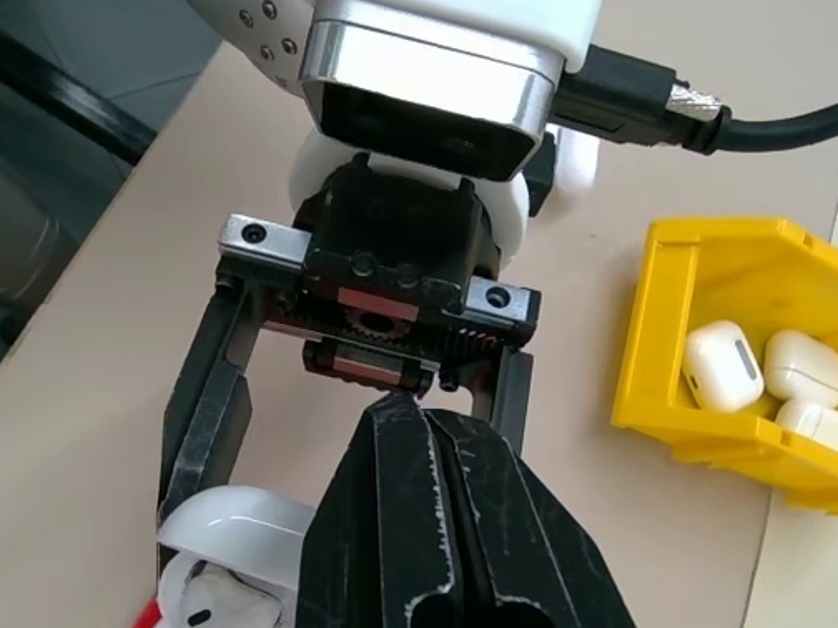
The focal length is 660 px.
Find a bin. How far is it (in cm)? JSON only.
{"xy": [762, 274], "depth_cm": 34.3}
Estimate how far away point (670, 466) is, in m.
0.356
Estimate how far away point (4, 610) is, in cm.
24.7
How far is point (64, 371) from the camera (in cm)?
26.8
